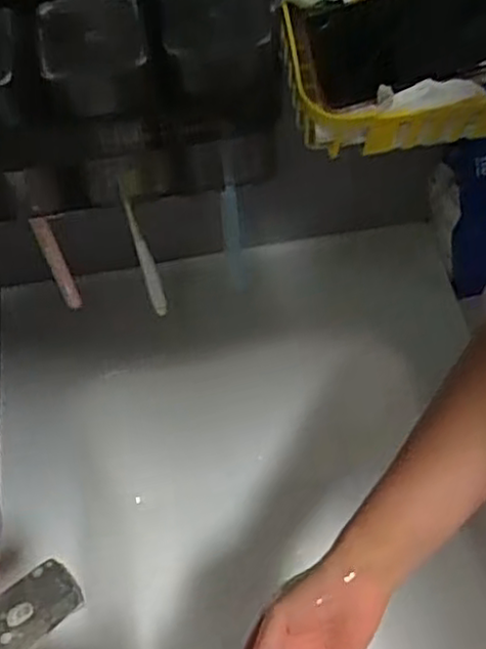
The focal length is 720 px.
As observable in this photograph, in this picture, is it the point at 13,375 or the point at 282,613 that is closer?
the point at 282,613

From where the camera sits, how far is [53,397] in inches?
26.44

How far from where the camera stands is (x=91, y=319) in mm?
702

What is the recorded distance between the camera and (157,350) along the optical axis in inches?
27.58

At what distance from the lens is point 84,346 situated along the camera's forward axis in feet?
2.278

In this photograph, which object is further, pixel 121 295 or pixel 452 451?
pixel 121 295

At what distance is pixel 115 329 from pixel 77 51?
0.324 meters

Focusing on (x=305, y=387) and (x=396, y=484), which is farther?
(x=305, y=387)

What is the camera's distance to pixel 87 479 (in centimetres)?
67.7

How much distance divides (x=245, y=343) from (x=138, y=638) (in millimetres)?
297

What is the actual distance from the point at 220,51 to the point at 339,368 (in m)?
0.353

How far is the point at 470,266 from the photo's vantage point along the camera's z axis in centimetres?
67.9

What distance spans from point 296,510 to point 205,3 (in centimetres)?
46.1

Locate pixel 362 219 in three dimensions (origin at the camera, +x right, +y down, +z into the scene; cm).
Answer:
(12.4, -10.7, 76.3)

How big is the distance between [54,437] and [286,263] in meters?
0.284

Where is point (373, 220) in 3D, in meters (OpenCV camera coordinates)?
(0.136, -0.106, 0.765)

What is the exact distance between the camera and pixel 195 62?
433 mm

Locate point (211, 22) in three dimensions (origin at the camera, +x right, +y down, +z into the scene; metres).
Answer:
(-0.018, -0.172, 0.433)

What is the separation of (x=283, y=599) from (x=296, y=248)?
375mm

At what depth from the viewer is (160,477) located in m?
0.692

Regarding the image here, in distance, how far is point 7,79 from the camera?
40.5cm
